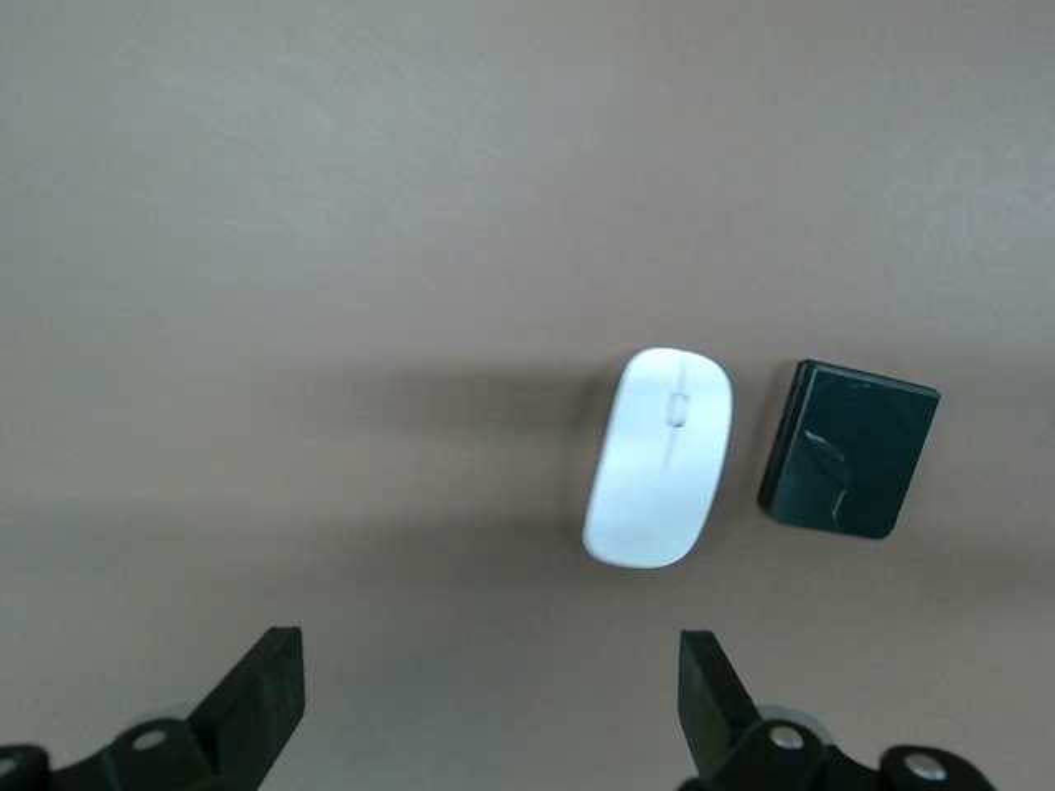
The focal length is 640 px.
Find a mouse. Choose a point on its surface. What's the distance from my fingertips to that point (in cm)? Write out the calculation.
Where the fingertips would meet: pixel (492, 644), depth ≈ 16.4 cm
Mouse: pixel (665, 445), depth ≈ 31.7 cm
Ahead = object depth - fingertip depth = 31.7 - 16.4 = 15.3 cm
Right of the fingertips ≈ 7.6 cm
Down from the fingertips ≈ -4.1 cm
Distance = √(ahead² + right² + down²) = √(15.3² + 7.6² + (-4.1)²) = 17.6 cm
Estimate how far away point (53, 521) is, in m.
0.31
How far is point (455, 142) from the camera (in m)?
0.29
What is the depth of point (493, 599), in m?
0.34
